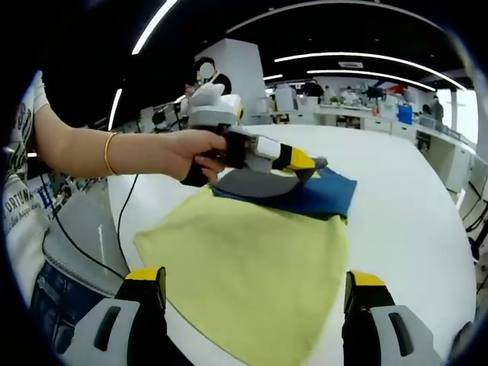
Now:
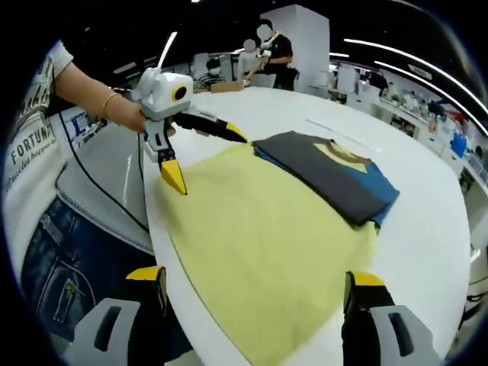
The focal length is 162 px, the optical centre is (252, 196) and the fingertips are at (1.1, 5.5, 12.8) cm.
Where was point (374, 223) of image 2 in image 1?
[339, 215]
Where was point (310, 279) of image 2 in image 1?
[295, 285]
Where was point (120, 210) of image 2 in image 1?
[102, 269]
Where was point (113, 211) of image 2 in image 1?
[97, 272]
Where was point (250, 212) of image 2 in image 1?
[223, 246]
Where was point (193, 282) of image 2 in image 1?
[189, 320]
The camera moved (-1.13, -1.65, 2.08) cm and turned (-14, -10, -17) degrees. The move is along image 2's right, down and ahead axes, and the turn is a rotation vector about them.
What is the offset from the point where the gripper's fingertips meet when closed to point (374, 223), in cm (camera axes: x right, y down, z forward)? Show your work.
In image 1: (339, 215)
Lens distortion: significant, but it mostly cancels in the depth
With the camera's turn undone = (339, 215) rotated by (14, 10, 17) degrees = (372, 207)
Shift in y = 207 − 223 = -16 px
Pixels from centre = 207 − 196 = 11 px
Depth = (focal length × move down − pixels from centre × move ahead) ÷ shift = (162 × (-1.65) − 11 × 2.08) ÷ (-16) = (-267.3 − 22.88) ÷ (-16) = -290.18 ÷ (-16) = 18.1 cm
Right of the camera ≈ 17.3 cm
Down from the camera ≈ 3.8 cm
From the fingertips = (right, down, depth) − fingertips = (17.3, 3.8, 18.1) − (1.1, 5.5, 12.8) = (16.2, -1.7, 5.3) cm
Between the fingers? no
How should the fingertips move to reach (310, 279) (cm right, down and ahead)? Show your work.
In image 1: (295, 285)
Lens distortion: significant, but it mostly cancels in the depth
With the camera's turn undone = (295, 285) rotated by (14, 10, 17) degrees = (299, 254)
Shift in y = 254 − 279 = -25 px
Pixels from centre = 254 − 196 = 58 px
Depth = (focal length × move down − pixels from centre × move ahead) ÷ shift = (162 × (-1.65) − 58 × 2.08) ÷ (-25) = (-267.3 − 120.64) ÷ (-25) = -387.94 ÷ (-25) = 15.5 cm
Right of the camera ≈ 6.5 cm
Down from the camera ≈ 9.3 cm
From the fingertips = (right, down, depth) − fingertips = (6.5, 9.3, 15.5) − (1.1, 5.5, 12.8) = (5.4, 3.8, 2.7) cm
Between the fingers? no
